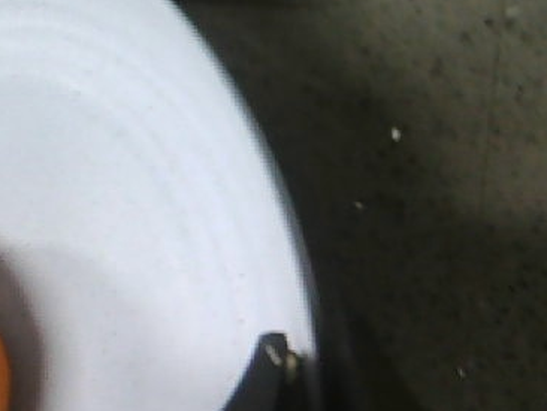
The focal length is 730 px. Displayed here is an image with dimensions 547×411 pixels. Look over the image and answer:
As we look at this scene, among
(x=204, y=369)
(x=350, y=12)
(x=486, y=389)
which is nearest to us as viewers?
(x=204, y=369)

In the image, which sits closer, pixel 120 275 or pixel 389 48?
pixel 120 275

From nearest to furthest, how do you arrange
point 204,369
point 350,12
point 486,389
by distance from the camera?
point 204,369 → point 486,389 → point 350,12

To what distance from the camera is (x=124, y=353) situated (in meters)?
0.165

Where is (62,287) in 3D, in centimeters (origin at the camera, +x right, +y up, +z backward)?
(-5.0, -1.9, -17.6)

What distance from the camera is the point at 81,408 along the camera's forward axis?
17.0 cm

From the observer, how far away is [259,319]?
0.140m

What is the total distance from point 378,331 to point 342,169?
0.042 meters

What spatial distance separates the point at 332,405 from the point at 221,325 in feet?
0.187

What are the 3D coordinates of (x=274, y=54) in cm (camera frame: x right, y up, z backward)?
(0.0, 4.2, -20.2)

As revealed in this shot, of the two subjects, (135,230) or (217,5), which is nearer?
(135,230)

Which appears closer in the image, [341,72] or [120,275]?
[120,275]

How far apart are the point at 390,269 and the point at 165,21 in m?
0.083

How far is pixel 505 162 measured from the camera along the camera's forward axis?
179mm

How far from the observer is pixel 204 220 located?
0.153m

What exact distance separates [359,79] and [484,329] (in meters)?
0.071

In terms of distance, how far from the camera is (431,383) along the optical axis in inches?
7.07

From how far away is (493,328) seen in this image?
176 mm

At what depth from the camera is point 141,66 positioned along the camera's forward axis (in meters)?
0.159

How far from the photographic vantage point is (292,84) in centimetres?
19.9

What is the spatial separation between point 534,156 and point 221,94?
0.082 m

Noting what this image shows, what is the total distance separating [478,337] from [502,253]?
2.1 centimetres

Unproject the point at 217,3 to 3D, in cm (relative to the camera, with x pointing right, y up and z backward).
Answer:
(-1.6, 5.7, -20.9)
